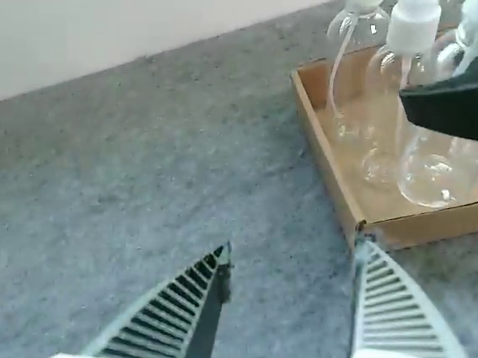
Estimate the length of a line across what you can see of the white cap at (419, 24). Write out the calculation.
Physical span ≈ 2.2 cm
Endpoints: (390, 19), (437, 28)
Apparent span = √((437 − 390)² + (28 − 19)²) = 48 px
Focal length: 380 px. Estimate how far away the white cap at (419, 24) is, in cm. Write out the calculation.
Depth = focal length × physical span / apparent span = 380 × 2.2 / 48 = 17.4 cm
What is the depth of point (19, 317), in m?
0.257
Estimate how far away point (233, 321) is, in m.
0.230
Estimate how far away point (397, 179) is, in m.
0.261
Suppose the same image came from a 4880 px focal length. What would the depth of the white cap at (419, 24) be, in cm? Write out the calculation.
Depth = focal length × physical span / apparent span = 4880 × 2.2 / 48 = 223.7 cm
